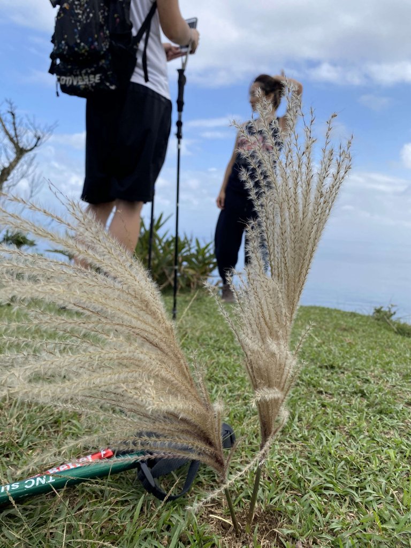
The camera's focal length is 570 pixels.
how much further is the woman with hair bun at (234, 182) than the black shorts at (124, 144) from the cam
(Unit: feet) ~4.3 feet
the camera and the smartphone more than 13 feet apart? no
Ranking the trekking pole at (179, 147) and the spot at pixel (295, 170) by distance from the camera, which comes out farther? the trekking pole at (179, 147)
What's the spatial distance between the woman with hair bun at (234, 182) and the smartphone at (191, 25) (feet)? ~3.1 feet
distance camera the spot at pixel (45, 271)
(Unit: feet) ~3.6 feet
